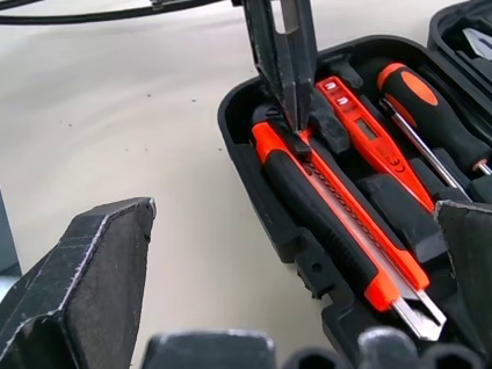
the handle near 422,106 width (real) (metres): 0.022
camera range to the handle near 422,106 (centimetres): 26.0
